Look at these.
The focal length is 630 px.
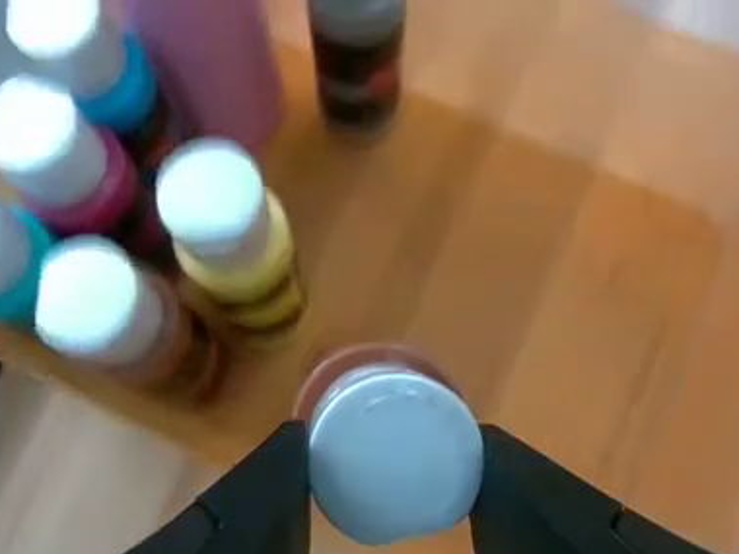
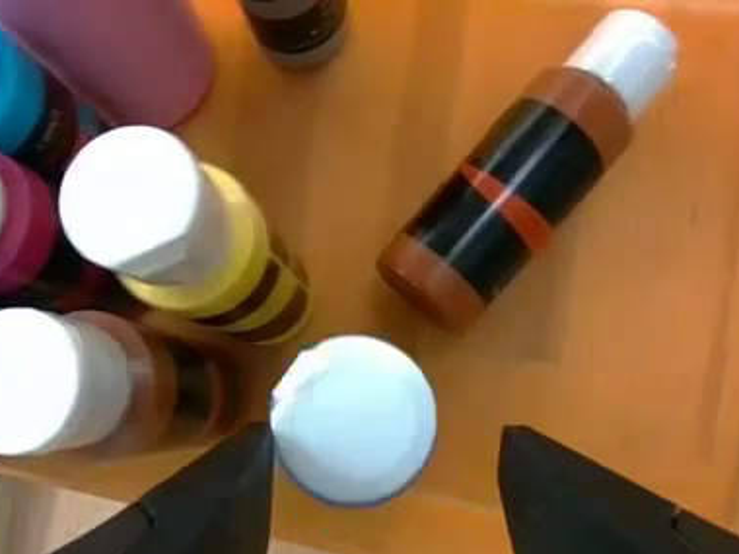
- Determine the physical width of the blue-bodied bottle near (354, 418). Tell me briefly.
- About 2.7 cm across.
